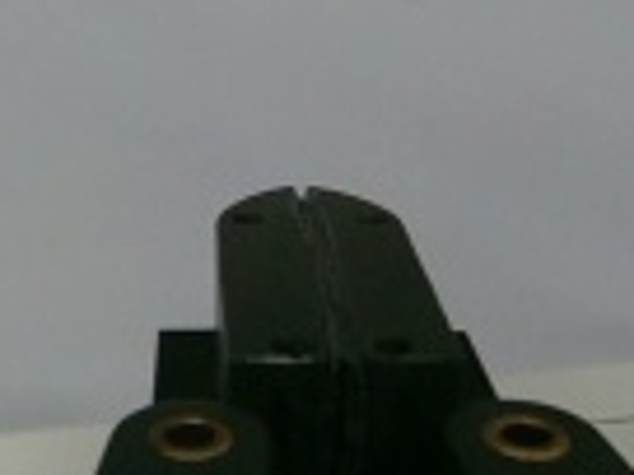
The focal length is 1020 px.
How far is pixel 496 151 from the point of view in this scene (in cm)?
19.4

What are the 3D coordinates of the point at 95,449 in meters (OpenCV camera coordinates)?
(-0.028, 0.026, 0.125)

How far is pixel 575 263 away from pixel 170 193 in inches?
2.82

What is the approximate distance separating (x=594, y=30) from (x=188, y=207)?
9.7 cm

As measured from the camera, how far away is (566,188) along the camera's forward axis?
190mm

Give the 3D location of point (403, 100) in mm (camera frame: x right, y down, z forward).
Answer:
(16, -27, 199)

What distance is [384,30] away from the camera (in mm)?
211

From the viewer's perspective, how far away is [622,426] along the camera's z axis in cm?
13.6

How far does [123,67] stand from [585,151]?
9.0 cm

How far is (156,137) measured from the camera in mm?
187

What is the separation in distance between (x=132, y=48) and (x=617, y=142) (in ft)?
0.31

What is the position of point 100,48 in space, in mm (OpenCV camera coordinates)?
(-44, -38, 199)

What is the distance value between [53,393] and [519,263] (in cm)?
8.2

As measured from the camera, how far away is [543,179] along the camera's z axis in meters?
0.19

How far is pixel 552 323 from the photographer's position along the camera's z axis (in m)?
0.17

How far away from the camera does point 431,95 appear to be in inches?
7.90

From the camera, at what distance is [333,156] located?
0.19 metres
